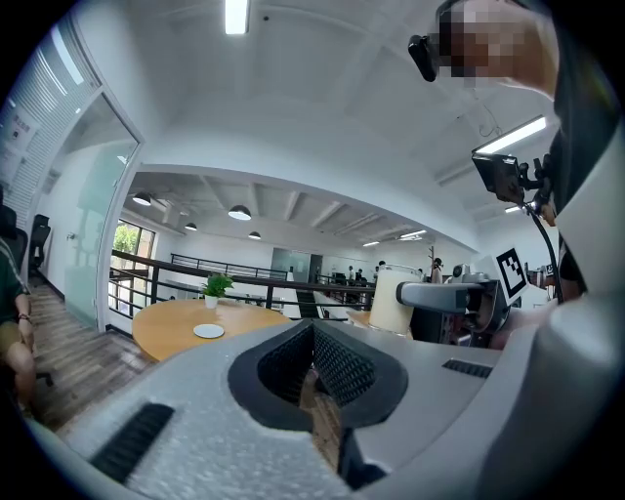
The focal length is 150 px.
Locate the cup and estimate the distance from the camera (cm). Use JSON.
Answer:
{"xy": [392, 301], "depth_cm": 16.0}

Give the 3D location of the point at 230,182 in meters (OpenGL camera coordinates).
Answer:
(-2.671, 2.168, -4.307)

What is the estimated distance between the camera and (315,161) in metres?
1.854

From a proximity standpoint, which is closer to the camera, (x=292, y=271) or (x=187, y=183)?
(x=187, y=183)

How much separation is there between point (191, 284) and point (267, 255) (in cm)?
390.6

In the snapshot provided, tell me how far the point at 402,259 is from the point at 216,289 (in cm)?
717.1

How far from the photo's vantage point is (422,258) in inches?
214.50

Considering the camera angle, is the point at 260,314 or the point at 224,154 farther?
the point at 224,154

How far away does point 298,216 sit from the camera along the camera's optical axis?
7.010m

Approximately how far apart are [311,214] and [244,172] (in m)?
5.240

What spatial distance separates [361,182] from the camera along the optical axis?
202.5 cm

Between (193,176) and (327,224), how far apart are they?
19.111ft

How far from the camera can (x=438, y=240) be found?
499.5 centimetres

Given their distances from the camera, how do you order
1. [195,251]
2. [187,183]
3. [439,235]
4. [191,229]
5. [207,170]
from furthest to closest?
[195,251], [191,229], [187,183], [439,235], [207,170]

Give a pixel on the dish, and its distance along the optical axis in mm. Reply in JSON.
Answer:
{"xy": [207, 331], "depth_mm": 605}

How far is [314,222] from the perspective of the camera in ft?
23.079

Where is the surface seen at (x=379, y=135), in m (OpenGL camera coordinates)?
(1.285, 2.132, -2.257)

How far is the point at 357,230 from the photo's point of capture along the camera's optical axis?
23.006ft

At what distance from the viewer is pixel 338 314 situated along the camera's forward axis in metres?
4.872
